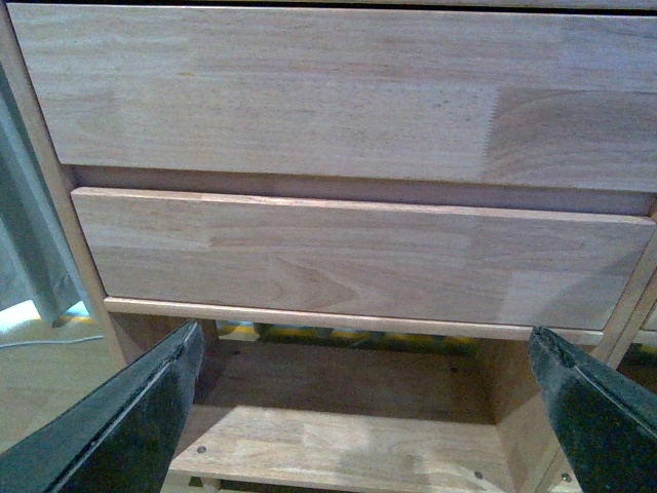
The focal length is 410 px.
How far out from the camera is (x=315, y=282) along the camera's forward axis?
429mm

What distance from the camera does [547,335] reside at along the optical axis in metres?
0.095

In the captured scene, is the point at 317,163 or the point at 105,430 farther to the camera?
the point at 317,163

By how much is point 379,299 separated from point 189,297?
0.689 feet

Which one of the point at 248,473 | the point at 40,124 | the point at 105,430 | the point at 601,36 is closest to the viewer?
the point at 105,430

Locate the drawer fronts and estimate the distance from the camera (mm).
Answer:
(339, 102), 330 mm

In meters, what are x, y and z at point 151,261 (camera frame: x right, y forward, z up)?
(-0.188, 0.434, -0.010)

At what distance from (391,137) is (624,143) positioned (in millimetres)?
188

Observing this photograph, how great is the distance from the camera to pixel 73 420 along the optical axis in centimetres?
6.7

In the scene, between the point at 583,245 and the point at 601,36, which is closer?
the point at 601,36

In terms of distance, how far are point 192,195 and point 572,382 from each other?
1.201ft

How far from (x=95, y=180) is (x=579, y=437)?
1.430ft

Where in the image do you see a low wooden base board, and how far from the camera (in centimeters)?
(339,452), 67.3 centimeters

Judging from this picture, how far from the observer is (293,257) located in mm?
414

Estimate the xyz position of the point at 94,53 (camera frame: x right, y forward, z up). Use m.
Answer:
(-0.187, 0.326, 0.159)

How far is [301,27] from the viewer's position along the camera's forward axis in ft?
0.994

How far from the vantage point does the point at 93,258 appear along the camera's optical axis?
44.0 centimetres

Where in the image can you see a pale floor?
[40,359]

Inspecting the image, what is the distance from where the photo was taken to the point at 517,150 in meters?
0.339

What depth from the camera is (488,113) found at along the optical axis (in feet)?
1.066
